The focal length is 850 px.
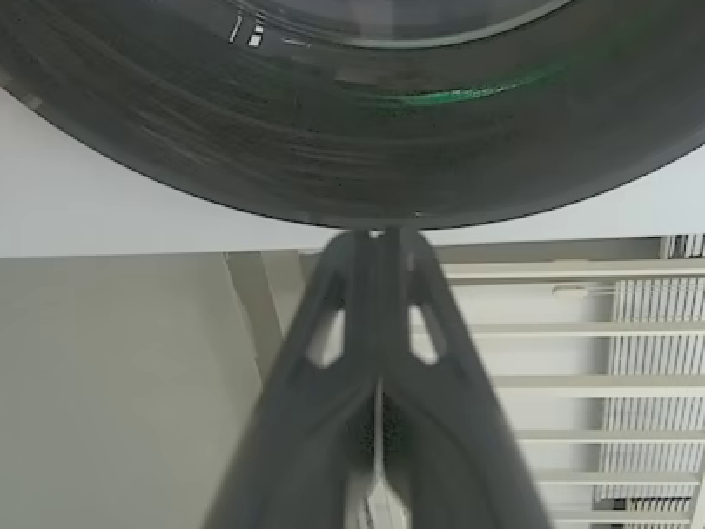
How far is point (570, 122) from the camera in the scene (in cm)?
42.7

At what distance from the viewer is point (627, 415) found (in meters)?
2.04

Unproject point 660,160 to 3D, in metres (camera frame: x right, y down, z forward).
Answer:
(0.154, -0.051, 0.412)

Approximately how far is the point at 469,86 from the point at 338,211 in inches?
3.82

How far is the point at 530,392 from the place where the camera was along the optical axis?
200.7 cm

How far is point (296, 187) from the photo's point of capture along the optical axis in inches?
17.74

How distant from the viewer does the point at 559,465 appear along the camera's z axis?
7.180ft

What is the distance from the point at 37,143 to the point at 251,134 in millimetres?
124

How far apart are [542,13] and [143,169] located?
22.2 cm

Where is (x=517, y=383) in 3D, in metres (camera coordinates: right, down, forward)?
(0.387, 0.274, 1.980)

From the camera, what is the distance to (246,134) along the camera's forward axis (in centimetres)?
45.5

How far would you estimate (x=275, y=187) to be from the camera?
17.70 inches

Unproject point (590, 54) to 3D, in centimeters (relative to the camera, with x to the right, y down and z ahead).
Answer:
(12.2, -10.7, 41.7)

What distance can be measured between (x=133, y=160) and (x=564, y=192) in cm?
22.4

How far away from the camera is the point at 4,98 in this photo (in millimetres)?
457

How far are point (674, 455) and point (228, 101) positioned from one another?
196.9 cm

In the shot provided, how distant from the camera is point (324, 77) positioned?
0.45 meters
